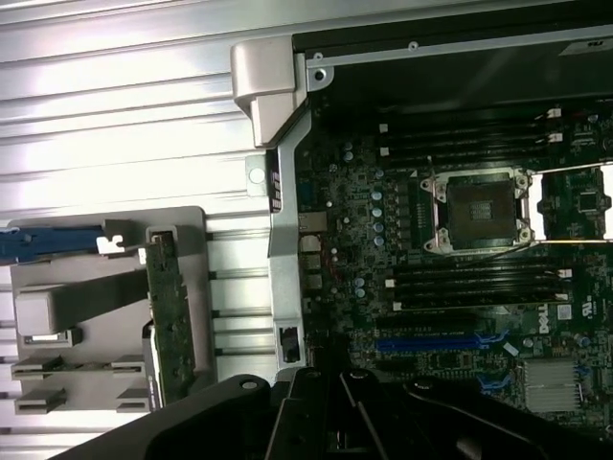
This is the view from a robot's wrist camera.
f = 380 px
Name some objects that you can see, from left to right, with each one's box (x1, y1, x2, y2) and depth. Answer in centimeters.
blue plastic part: [0, 226, 104, 264], 26.4 cm
green computer motherboard: [296, 100, 613, 438], 33.7 cm
blue plastic part: [376, 331, 509, 353], 33.8 cm
blue plastic part: [476, 375, 511, 392], 33.7 cm
silver heat sink: [525, 359, 579, 413], 33.1 cm

